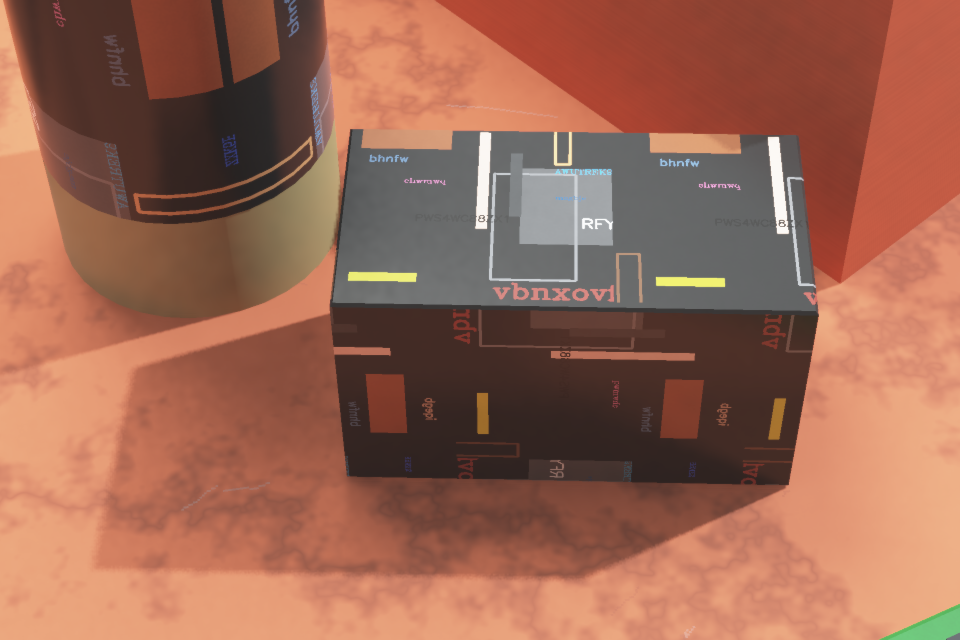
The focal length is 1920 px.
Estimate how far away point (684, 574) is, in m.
0.512
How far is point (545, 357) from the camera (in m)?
0.493
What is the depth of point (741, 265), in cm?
48.9
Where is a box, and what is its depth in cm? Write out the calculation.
Position in the image: (572, 306)
Endpoints: (330, 301), (817, 310)
Apparent span = √((817 − 330)² + (310 − 301)²) = 487 px
Real span ≈ 12.2 cm
Distance from the camera = focal length × real span ÷ apparent span = 1920 × 12.2 ÷ 487 = 48.1 cm
